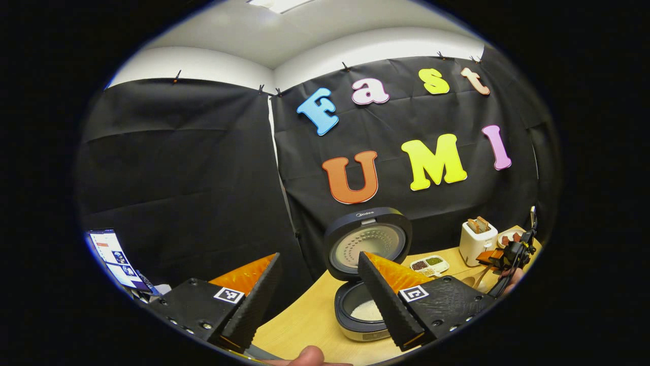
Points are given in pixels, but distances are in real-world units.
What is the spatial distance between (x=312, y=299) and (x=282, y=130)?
1.091 metres

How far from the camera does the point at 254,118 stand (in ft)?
3.031

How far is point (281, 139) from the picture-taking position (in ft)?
3.415

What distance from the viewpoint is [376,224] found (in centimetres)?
32.7

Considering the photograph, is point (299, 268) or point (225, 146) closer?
point (225, 146)

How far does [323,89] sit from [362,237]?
41.09 inches

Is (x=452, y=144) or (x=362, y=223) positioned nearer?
(x=362, y=223)

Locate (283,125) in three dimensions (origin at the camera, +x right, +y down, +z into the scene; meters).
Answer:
(-0.282, -0.456, 1.041)

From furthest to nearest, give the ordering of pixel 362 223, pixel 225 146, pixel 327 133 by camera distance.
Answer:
pixel 327 133, pixel 225 146, pixel 362 223

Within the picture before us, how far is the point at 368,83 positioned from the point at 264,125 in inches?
29.84

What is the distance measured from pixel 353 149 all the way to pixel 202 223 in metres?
0.895

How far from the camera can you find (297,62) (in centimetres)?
132.4

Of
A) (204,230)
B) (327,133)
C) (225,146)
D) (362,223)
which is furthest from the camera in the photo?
(327,133)

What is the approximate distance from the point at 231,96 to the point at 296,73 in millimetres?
917

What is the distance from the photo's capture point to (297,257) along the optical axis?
3.187ft

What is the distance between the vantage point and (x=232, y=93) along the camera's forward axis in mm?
791

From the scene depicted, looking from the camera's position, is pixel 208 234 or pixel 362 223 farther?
pixel 208 234

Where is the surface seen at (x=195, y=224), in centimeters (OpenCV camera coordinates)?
(-58.6, 21.7, 55.2)

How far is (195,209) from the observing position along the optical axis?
1.876 feet

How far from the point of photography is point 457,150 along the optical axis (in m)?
0.622

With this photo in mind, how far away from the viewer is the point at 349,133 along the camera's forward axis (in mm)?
897

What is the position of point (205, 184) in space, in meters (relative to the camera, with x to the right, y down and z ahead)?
(-0.570, 0.009, 0.635)

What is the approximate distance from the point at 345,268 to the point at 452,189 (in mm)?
674
